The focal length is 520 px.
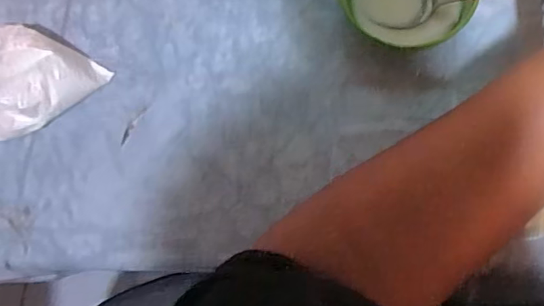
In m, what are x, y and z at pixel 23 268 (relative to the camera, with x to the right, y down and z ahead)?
(-0.145, 0.068, 0.382)

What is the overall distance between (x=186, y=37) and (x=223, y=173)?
0.339 feet

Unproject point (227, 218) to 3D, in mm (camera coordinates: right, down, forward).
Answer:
(-24, 39, 347)

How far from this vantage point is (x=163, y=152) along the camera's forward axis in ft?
1.205

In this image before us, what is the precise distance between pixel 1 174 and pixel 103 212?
67 mm

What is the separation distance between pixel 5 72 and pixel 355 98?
212 millimetres

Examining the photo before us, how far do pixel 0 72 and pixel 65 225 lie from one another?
3.97 inches

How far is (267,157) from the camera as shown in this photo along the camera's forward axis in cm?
35.3

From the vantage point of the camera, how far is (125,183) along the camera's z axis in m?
0.371

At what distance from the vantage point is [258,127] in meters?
0.360

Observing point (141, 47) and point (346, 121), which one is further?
point (141, 47)

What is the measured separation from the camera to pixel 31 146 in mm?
387

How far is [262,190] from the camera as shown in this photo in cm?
34.8

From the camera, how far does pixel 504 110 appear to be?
225 millimetres

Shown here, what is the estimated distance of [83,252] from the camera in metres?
0.367

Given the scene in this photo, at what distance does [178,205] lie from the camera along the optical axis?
358 mm

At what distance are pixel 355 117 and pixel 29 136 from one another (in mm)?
211

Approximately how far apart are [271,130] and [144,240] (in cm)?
10.2

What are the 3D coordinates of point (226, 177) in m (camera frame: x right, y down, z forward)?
(-0.026, 0.014, 0.354)
